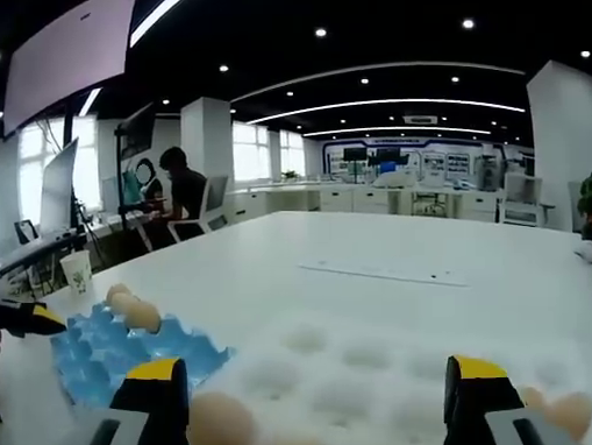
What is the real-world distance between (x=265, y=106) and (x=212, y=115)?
5.596 feet

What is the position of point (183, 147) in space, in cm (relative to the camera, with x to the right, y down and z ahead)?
(-216.1, -146.6, 421.5)

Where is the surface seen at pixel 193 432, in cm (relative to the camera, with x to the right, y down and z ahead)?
(-5.9, 11.0, 8.8)

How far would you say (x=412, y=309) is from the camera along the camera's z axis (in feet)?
0.873

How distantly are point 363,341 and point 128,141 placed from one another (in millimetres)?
2012

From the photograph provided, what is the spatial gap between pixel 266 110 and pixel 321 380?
620.7 centimetres

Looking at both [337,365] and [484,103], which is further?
[484,103]

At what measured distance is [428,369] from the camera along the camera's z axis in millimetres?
133

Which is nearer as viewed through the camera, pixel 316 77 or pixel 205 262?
pixel 205 262

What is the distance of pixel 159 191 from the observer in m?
2.326

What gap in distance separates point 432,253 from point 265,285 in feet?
1.118

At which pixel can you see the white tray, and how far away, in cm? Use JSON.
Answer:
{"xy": [405, 360], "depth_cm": 14.9}

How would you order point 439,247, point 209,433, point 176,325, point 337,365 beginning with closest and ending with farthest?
point 209,433 < point 337,365 < point 176,325 < point 439,247

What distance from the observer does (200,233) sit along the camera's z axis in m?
1.891

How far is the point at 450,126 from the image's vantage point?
517.9 cm

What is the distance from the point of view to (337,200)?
9.049 feet

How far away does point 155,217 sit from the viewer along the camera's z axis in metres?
1.929

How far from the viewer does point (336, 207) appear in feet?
9.104
